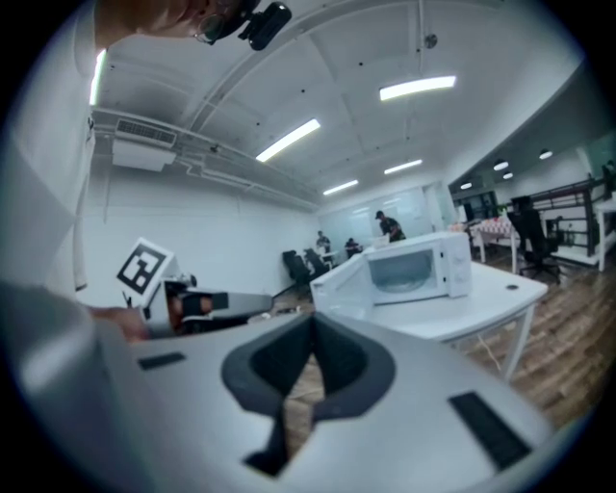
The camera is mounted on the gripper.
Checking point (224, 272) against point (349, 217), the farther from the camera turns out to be point (349, 217).
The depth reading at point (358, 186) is 546 cm.
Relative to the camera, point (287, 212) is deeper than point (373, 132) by 156 cm.
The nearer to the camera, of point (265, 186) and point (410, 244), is point (410, 244).
